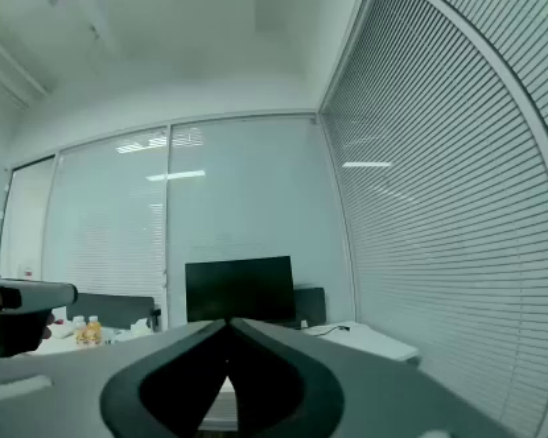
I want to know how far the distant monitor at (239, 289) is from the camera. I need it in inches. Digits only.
45
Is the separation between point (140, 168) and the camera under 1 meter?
No.
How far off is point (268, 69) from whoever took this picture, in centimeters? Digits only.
154
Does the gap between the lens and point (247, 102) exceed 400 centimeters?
No.
